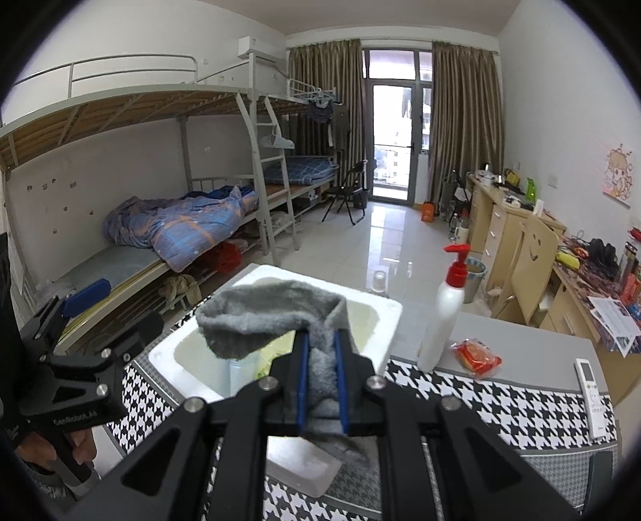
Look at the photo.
Input: the depth at the white foam box at pixel (x=193, y=358)?
Output: approx. 0.20 meters
Input: the depth at the spot at pixel (x=487, y=167)?
Output: approx. 2.46 meters
Input: the depth at the checked tablecloth at pixel (x=501, y=405)?
Output: approx. 0.26 meters
